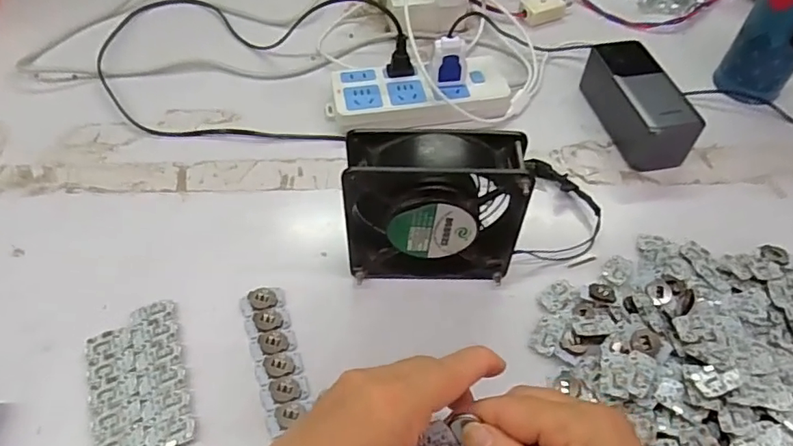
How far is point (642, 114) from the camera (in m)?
0.482
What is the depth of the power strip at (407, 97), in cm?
52.9
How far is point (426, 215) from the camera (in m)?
0.361
